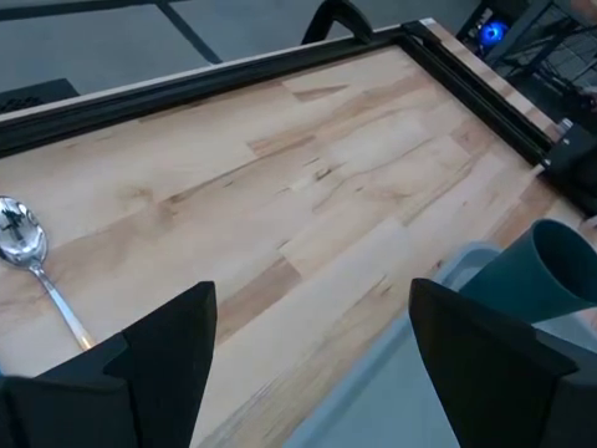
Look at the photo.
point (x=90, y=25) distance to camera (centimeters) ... 169.7
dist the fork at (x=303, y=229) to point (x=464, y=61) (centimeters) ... not in this picture
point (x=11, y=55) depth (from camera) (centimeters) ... 144.3
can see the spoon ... yes
